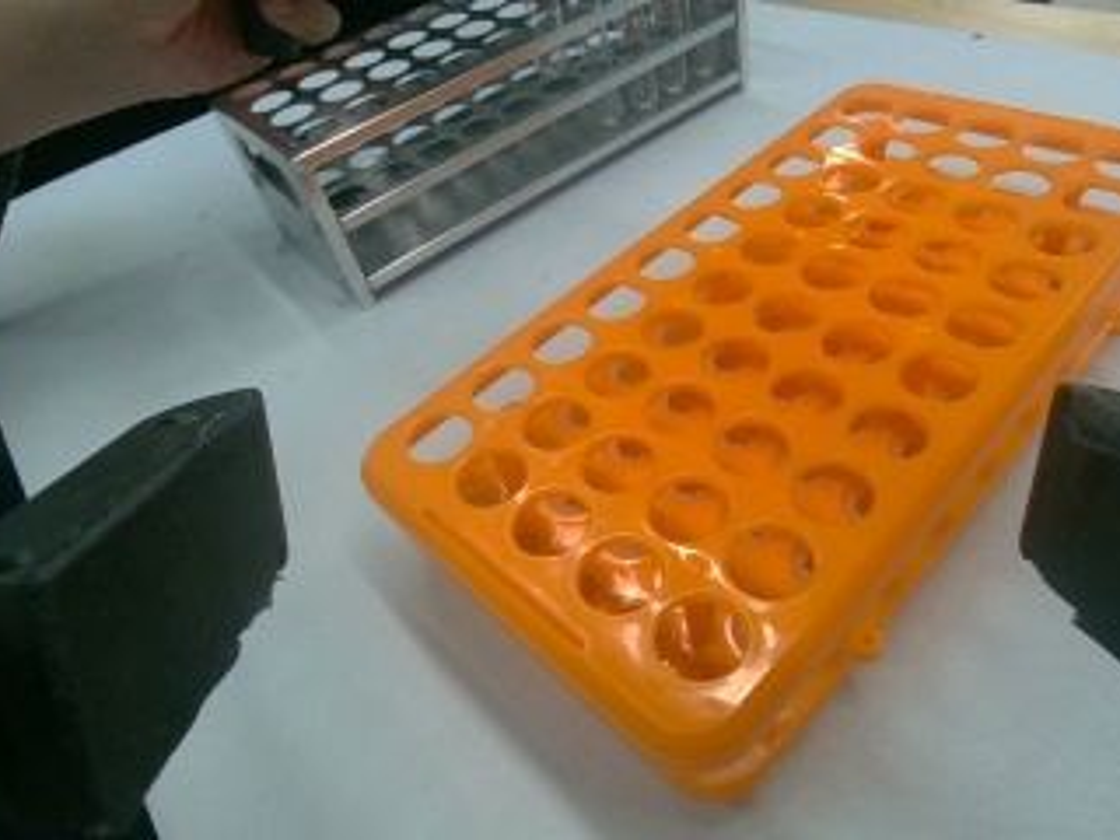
[request] How wide is the orange rack at (x=694, y=474), so I know how far to open the claw, in centimetres? Roughly is fine. Spell it out.
[reply] thirteen centimetres
[request] Okay, the metal rack at (x=442, y=113) versus the orange rack at (x=694, y=474): which one's closer to the camera?
[reply] the orange rack
